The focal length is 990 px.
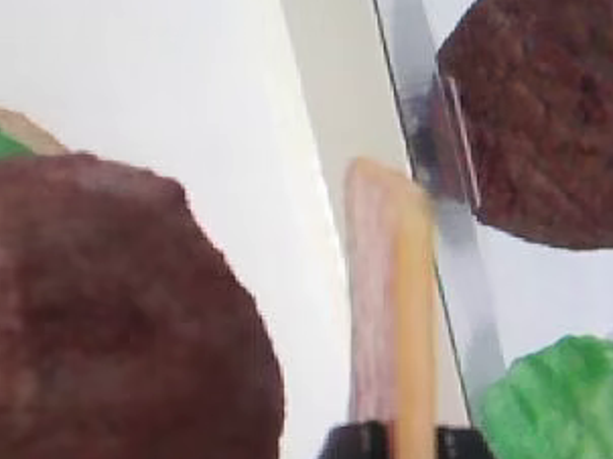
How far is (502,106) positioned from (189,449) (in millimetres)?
168

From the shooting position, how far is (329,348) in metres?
0.265

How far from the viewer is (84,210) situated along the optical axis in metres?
0.152

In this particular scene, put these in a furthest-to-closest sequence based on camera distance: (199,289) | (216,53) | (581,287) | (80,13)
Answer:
(581,287), (216,53), (80,13), (199,289)

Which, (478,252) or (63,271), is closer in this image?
(63,271)

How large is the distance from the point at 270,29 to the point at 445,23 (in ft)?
0.328

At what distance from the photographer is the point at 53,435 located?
14.2cm

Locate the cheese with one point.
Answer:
(415, 311)

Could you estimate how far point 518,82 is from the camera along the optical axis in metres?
0.288

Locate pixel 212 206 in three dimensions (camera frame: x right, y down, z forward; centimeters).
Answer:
(-2.2, -0.6, 23.9)

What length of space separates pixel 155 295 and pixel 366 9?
0.126 metres

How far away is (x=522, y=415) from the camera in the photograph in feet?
1.023

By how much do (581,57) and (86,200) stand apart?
17.0cm

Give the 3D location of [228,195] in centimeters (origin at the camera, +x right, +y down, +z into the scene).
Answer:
(-1.9, -0.8, 24.4)

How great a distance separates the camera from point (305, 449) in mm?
254

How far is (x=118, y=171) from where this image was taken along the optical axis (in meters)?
0.161

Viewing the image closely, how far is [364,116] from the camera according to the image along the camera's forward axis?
0.872 ft

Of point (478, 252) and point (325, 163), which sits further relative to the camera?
point (478, 252)
